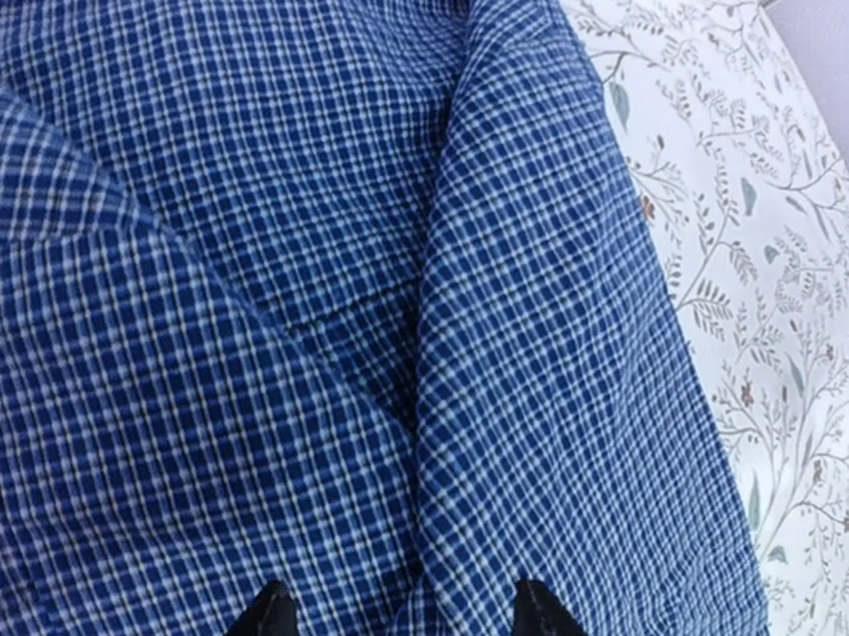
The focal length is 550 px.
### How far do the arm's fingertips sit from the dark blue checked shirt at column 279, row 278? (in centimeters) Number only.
9.4

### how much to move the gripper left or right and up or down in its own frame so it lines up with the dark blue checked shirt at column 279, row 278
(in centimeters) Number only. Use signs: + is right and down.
[-3.6, -3.5]

